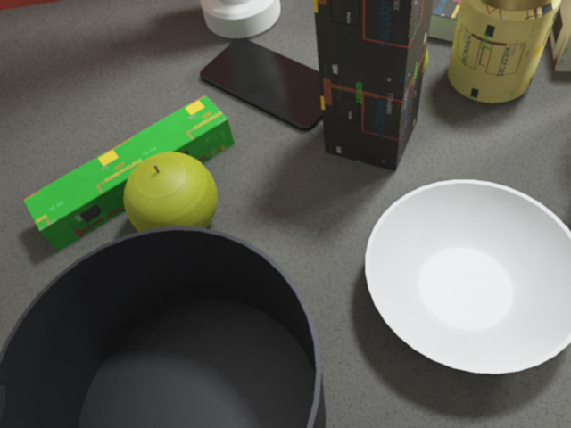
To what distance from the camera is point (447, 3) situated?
1.943 feet

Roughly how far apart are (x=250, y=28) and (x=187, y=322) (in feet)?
1.189

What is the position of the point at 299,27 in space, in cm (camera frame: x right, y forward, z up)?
(1.7, 64.8, 22.6)

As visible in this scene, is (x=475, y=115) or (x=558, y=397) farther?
(x=475, y=115)

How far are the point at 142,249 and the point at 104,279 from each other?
0.037 metres

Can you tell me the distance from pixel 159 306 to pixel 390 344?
0.192 m

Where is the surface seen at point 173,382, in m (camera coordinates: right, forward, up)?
(-0.088, 0.424, -0.133)

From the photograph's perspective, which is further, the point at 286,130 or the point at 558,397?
the point at 286,130

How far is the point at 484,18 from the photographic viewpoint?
470mm

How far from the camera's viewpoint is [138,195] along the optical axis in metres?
0.446

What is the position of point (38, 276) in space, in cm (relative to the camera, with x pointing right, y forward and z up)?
(-22.8, 49.6, -5.8)

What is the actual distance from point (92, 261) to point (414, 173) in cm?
30.2

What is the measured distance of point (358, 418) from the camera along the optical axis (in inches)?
15.65

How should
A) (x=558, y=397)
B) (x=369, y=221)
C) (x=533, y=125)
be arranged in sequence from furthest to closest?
(x=533, y=125) > (x=369, y=221) > (x=558, y=397)

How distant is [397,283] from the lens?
44.0 centimetres

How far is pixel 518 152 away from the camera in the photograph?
0.511 meters

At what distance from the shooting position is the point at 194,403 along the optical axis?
413mm

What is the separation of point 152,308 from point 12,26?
49.2 cm

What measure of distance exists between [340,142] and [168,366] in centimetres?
25.4

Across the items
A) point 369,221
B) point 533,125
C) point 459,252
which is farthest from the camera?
point 533,125

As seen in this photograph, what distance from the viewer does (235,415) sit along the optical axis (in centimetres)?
40.4

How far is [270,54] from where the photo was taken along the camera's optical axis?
2.015ft
